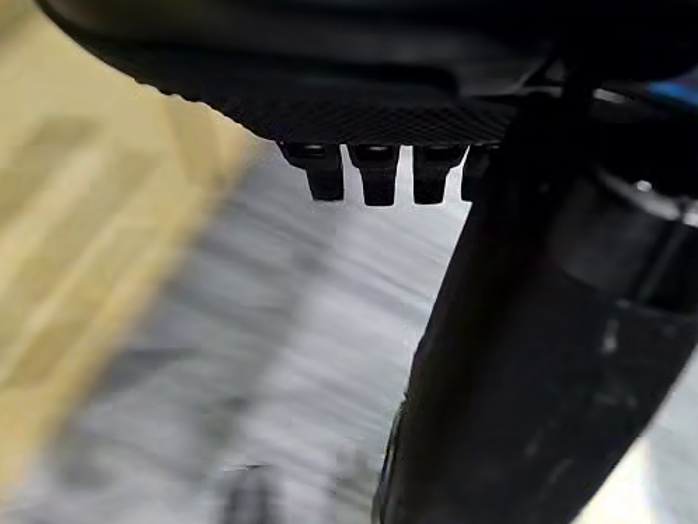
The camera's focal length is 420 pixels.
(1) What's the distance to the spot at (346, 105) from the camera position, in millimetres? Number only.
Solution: 65
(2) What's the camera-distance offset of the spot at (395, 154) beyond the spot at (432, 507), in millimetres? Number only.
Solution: 54
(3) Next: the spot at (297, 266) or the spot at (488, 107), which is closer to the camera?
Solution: spot at (488, 107)
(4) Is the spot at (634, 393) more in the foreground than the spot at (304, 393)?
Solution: yes
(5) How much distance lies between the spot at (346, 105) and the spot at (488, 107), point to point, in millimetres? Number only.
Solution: 21
